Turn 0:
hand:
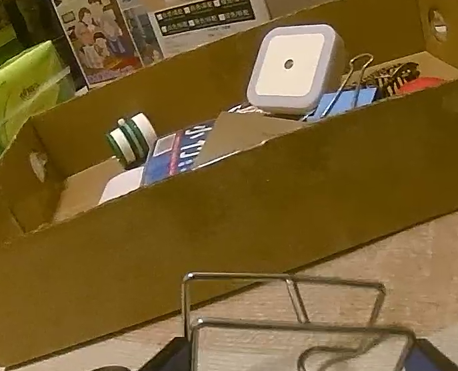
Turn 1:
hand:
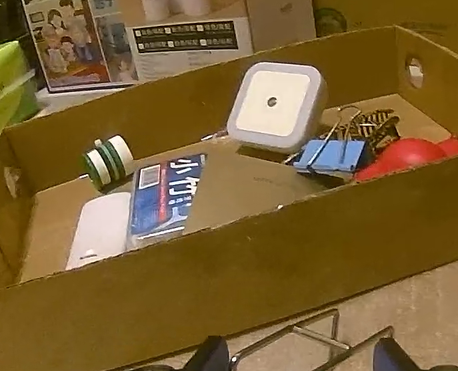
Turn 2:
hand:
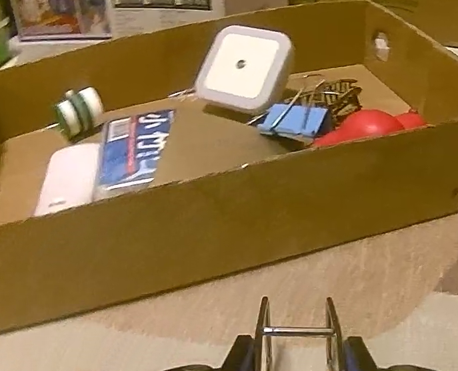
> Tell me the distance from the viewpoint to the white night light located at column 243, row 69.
0.361 m
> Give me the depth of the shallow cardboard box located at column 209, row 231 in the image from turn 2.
0.227 m
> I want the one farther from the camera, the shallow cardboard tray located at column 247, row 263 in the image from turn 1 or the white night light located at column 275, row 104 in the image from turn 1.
The white night light
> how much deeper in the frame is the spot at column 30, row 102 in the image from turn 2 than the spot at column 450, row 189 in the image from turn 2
0.126 m
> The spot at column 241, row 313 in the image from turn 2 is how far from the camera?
0.232 m
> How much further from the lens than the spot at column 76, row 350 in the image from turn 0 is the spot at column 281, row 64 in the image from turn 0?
0.120 m
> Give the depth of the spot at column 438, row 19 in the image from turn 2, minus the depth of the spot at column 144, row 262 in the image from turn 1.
0.265 m
